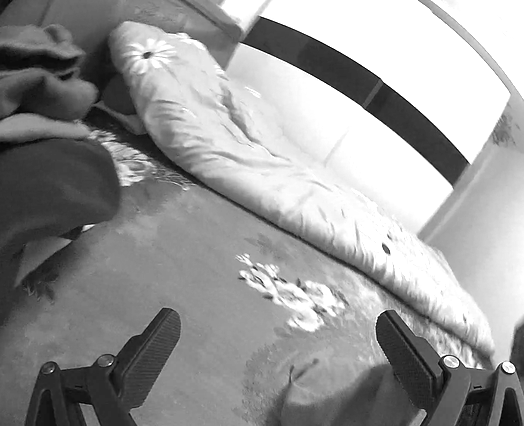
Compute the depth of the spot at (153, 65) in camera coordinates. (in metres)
0.515

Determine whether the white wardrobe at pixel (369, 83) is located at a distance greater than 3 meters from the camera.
no

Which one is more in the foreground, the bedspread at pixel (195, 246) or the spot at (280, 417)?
spot at (280, 417)

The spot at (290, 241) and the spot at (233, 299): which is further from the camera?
spot at (290, 241)

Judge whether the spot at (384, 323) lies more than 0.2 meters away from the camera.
no

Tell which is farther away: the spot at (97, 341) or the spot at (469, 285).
spot at (469, 285)

